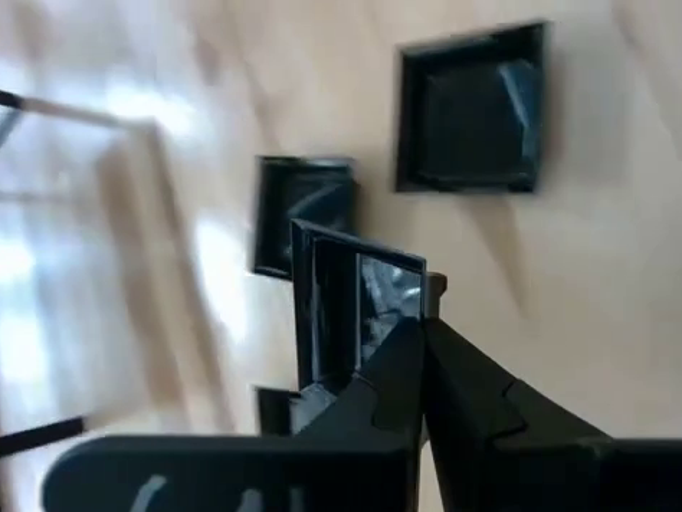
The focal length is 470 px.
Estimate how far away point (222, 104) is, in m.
0.286
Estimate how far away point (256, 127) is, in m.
0.270
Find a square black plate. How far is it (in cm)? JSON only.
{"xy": [472, 76], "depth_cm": 18.8}
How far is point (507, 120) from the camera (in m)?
0.181
